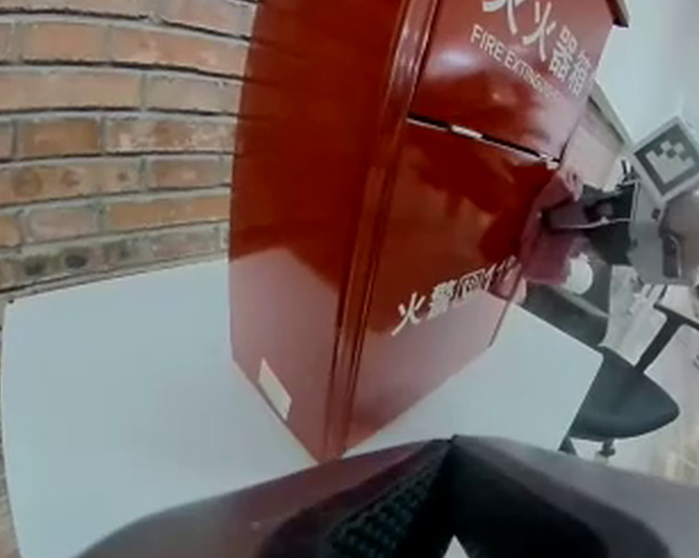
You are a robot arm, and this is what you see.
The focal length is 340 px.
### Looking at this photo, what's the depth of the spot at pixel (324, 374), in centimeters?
25.3 cm.

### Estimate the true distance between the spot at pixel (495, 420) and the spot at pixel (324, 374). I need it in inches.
10.1 in.

